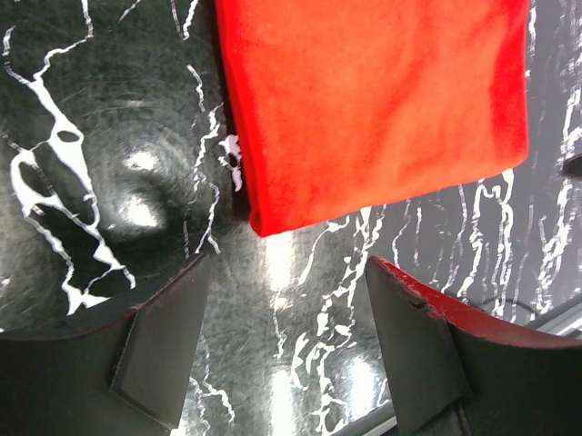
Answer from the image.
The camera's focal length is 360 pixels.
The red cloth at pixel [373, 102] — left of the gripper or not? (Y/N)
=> N
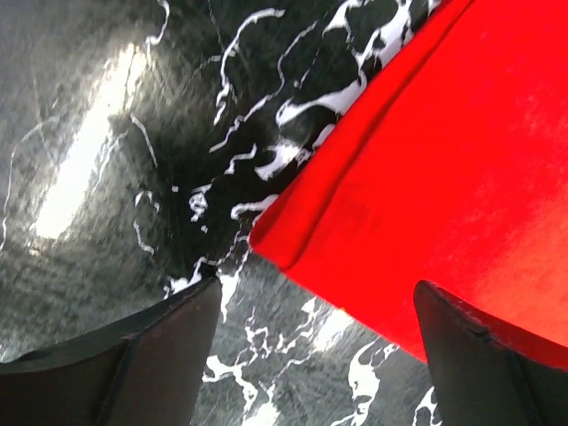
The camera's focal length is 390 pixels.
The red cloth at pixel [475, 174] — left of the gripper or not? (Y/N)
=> N
